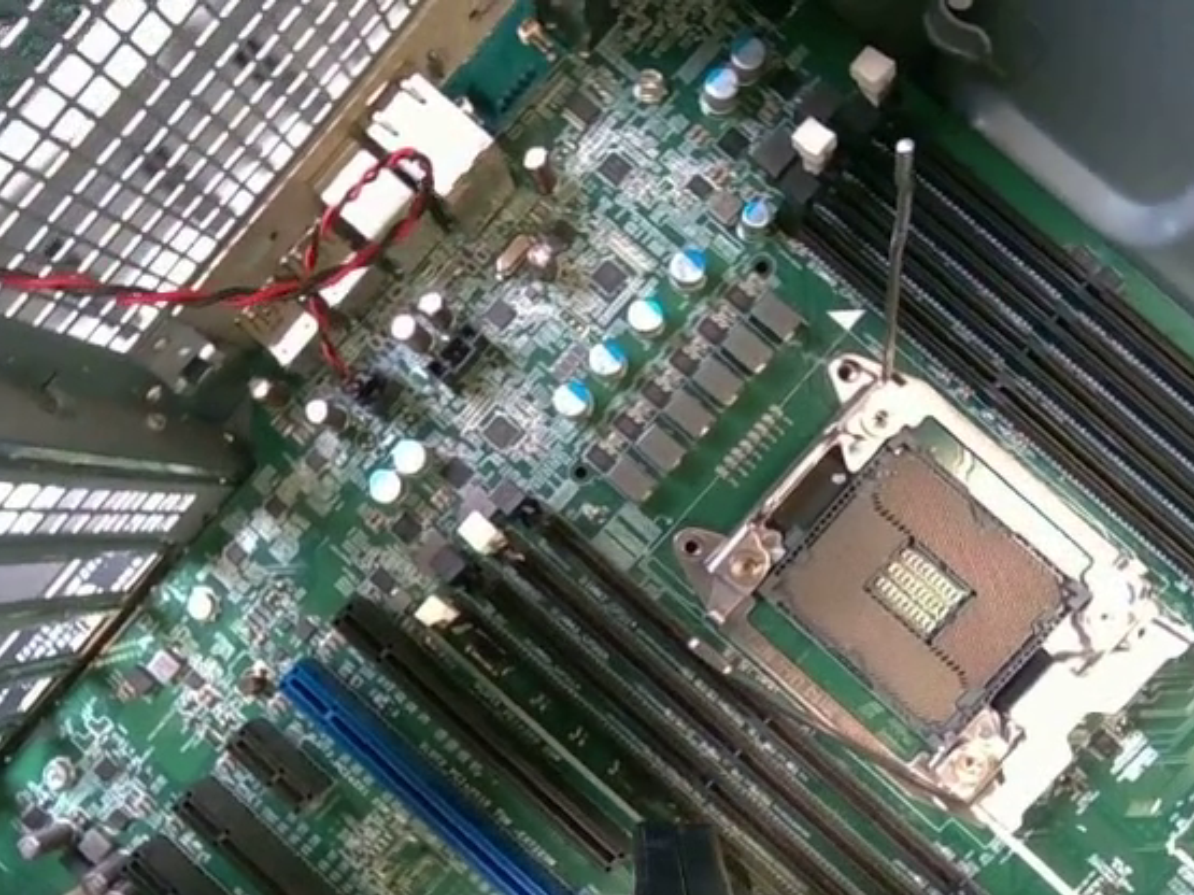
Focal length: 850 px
What's the bare cpu socket at <921, 579>'s width, in meters?
=> 0.088 meters
